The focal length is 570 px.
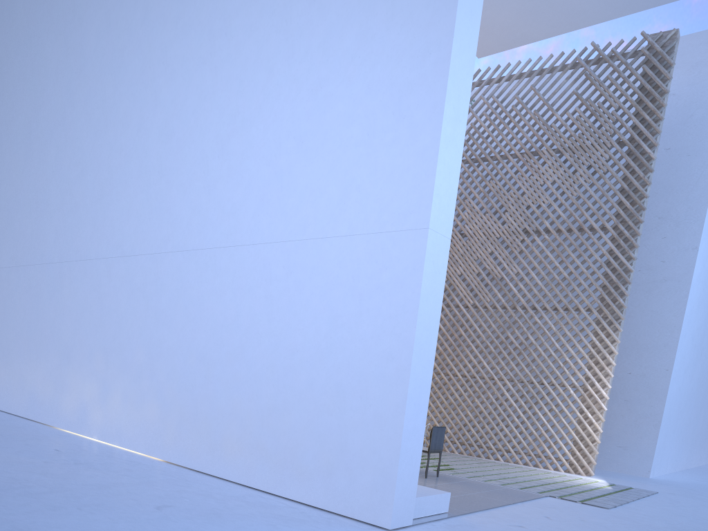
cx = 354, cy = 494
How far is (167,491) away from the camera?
309 cm

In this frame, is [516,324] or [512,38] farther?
[516,324]

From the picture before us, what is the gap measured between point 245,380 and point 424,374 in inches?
46.1

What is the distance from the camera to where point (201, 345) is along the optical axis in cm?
360

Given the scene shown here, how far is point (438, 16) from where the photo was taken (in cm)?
240

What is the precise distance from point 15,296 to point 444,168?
4.59 meters

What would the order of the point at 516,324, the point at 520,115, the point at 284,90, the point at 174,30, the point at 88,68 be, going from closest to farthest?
the point at 284,90 → the point at 174,30 → the point at 88,68 → the point at 520,115 → the point at 516,324

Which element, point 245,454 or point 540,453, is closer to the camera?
point 245,454

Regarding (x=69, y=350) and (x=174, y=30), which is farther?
(x=69, y=350)

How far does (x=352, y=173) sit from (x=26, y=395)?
13.4ft

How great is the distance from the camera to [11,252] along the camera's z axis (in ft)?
17.5

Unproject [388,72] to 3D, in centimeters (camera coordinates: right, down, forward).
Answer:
(16, -191, 257)

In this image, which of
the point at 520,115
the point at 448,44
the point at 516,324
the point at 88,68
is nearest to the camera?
the point at 448,44

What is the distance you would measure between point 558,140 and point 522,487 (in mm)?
3799

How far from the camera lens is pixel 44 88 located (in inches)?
183

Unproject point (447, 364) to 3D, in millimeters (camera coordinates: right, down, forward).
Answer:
(1109, -1534, 6735)

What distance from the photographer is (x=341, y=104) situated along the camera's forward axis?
2.76 meters

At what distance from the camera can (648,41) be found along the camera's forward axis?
5273 millimetres

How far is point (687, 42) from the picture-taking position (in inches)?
234

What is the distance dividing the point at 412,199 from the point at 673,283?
16.3ft

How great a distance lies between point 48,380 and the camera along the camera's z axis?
5041 millimetres

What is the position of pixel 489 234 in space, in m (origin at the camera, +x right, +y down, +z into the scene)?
(1.51, -2.91, 6.36)

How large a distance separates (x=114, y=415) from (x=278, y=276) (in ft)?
6.48
